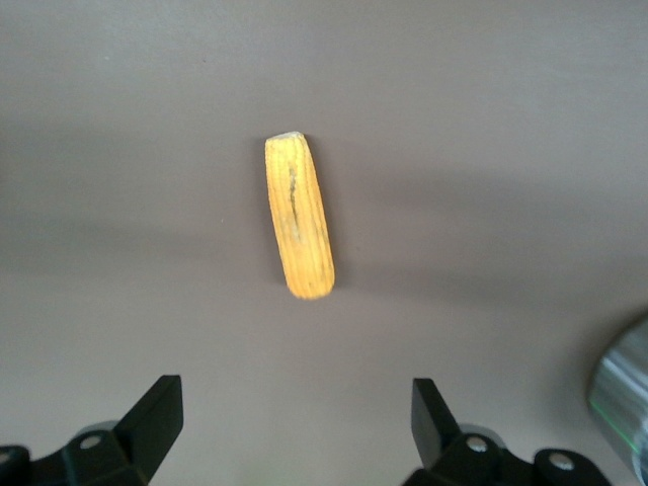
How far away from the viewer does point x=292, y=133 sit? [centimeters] about 34.4 centimeters
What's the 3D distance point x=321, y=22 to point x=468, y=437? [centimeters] about 33.0 centimeters
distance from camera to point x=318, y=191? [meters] about 0.357 meters
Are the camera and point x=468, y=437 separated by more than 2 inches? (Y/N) Y
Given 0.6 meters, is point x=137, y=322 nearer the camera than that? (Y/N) Y
